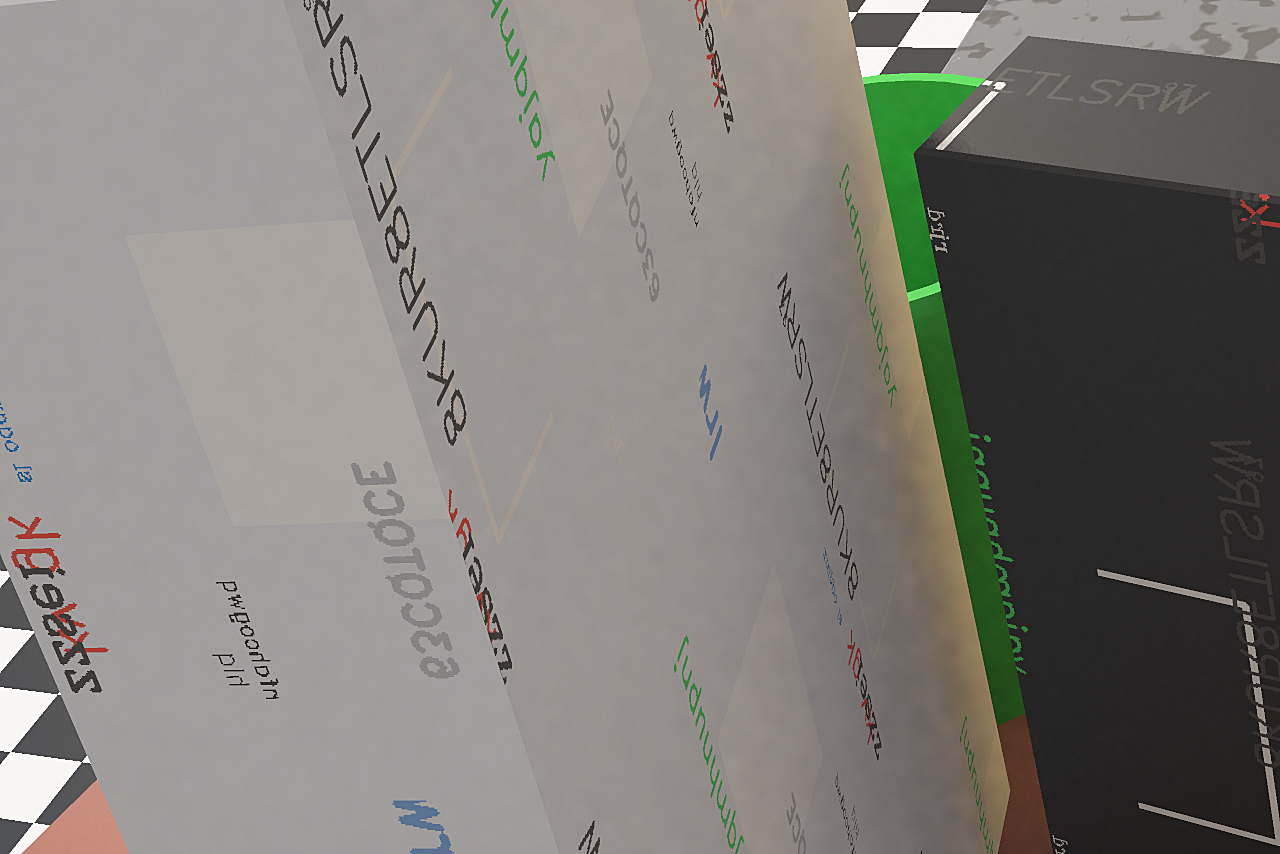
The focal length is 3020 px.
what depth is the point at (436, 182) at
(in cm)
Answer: 32.7 centimetres from the camera.
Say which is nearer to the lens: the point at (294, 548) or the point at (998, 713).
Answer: The point at (294, 548) is closer to the camera.
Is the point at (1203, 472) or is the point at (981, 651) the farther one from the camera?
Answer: The point at (981, 651) is further.
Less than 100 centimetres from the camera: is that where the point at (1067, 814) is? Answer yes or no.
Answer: Yes
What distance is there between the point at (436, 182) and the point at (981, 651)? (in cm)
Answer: Estimated: 29.8 centimetres.
